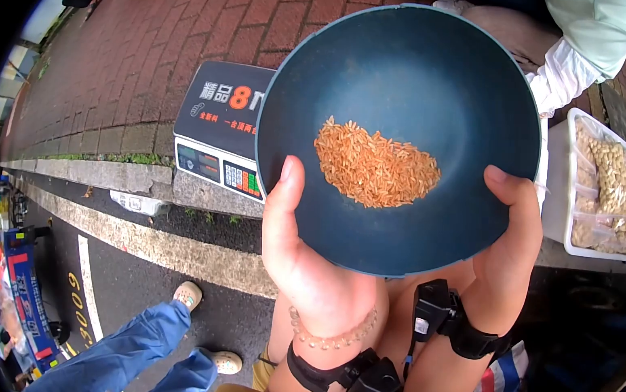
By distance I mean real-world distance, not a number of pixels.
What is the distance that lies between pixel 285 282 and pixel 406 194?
11.8 centimetres

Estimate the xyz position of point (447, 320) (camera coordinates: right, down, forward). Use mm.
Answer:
(113, 105, 170)

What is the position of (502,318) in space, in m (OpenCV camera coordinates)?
(0.140, 0.090, 0.128)

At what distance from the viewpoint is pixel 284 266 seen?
4.87 inches

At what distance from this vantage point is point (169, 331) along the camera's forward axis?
67.8 centimetres

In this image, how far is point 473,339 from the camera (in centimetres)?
14.7

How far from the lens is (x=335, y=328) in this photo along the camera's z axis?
0.461 ft

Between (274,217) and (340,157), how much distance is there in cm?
8.1

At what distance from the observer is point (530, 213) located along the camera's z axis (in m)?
0.092

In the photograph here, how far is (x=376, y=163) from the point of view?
181mm

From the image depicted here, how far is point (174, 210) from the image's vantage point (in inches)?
35.59

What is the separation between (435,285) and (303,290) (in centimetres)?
12.6

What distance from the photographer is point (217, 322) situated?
2.805ft

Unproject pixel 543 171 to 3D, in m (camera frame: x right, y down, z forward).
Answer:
(0.510, -0.074, 0.376)

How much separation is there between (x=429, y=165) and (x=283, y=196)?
118 millimetres

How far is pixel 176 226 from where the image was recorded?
90.0 centimetres
